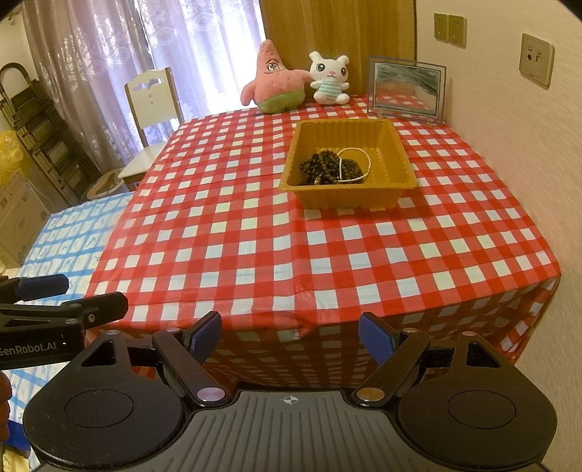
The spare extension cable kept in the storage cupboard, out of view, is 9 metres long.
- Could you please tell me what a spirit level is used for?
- A spirit level is used to check whether a surface is perfectly horizontal or vertical.
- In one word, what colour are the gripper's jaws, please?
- Black
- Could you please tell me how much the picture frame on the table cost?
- I'm afraid I can't tell the frame's price from the photo.
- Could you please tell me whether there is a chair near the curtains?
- Yes, there is a chair near the curtains.
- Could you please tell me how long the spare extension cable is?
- The spare extension cable is 9 metres long.
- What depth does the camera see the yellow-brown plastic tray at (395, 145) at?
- It's roughly 46.2 cm from the lens.
